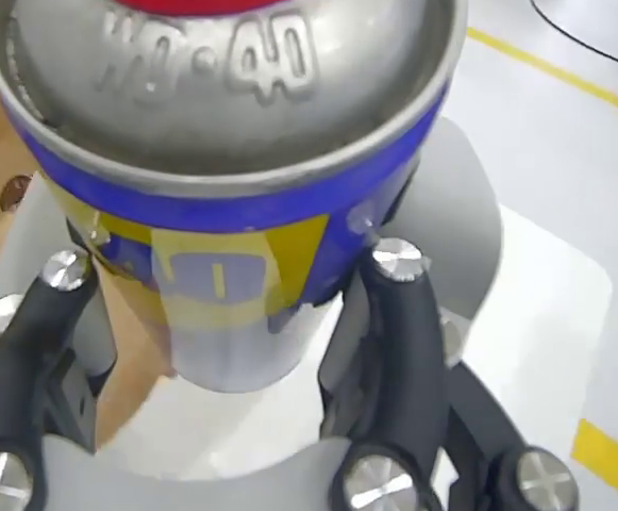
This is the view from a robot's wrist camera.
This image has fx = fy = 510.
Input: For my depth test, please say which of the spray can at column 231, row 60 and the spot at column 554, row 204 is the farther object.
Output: The spot at column 554, row 204.
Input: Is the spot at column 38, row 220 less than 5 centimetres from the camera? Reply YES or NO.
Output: NO.
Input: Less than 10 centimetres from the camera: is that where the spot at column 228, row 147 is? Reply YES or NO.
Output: YES.
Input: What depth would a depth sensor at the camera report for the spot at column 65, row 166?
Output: 6.1 centimetres.
